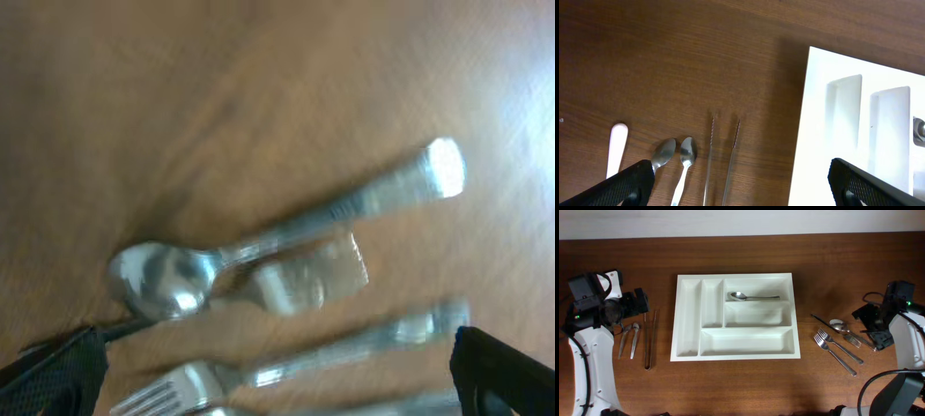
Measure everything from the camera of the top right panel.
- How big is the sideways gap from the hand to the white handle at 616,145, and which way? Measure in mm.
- Left by 183 mm.
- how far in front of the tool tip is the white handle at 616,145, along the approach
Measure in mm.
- About 142 mm.
